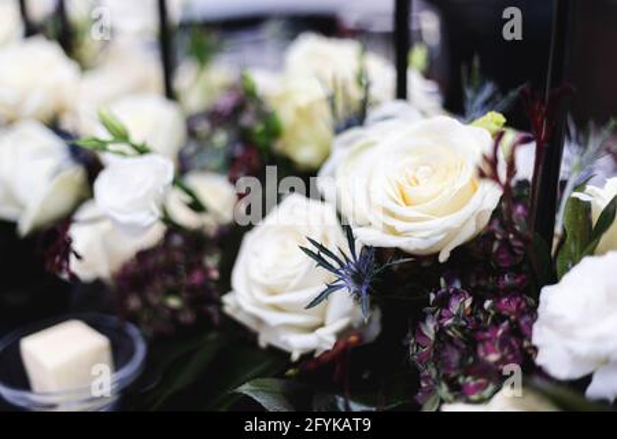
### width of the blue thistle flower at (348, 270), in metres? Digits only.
0.041

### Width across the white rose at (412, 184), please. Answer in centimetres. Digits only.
8.9

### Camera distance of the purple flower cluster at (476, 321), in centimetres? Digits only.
50.4

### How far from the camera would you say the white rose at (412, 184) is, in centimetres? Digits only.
53.8

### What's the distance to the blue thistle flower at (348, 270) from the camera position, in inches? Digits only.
20.9

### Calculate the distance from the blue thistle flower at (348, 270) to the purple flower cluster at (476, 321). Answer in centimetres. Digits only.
6.8

